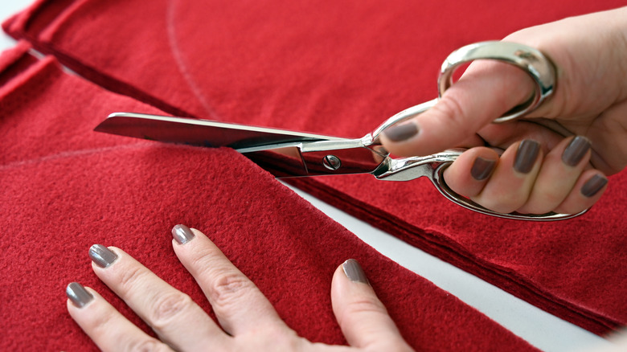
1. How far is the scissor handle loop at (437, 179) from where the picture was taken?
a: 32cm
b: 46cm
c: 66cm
a
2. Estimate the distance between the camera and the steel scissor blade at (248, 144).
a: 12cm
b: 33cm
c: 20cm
b
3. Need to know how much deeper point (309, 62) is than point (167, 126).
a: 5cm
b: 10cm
b
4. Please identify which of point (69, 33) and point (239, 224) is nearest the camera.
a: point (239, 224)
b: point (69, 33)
a
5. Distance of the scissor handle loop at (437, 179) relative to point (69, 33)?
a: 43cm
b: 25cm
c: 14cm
b
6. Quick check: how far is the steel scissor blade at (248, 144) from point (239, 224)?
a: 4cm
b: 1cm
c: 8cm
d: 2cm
a
